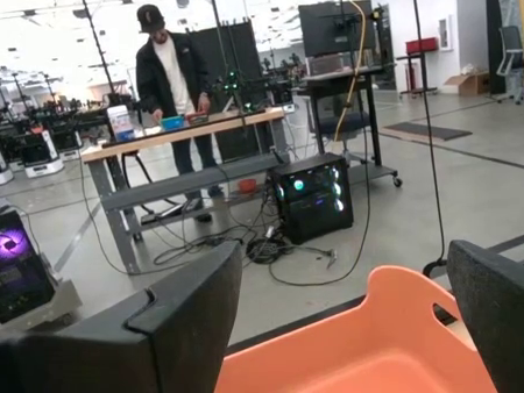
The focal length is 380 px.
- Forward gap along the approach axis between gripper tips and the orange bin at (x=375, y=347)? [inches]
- ~6.3 in
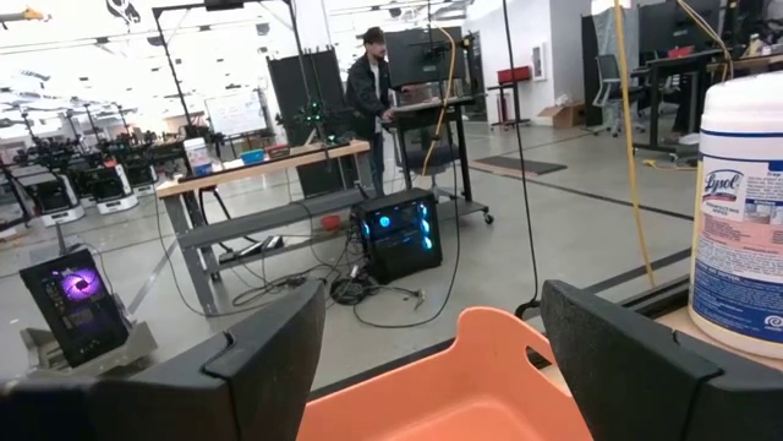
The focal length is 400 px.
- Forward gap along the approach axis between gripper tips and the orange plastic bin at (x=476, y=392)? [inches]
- ~6.2 in
